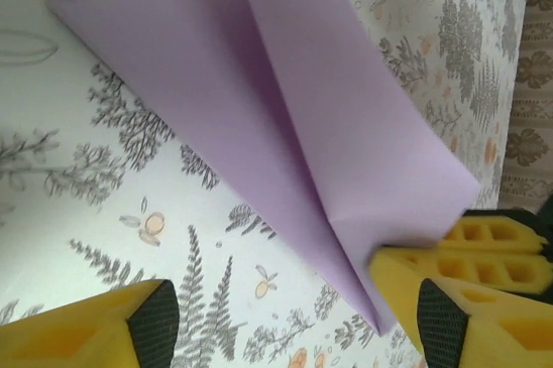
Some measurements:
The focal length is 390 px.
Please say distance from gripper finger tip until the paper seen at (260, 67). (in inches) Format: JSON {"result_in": 3.7}
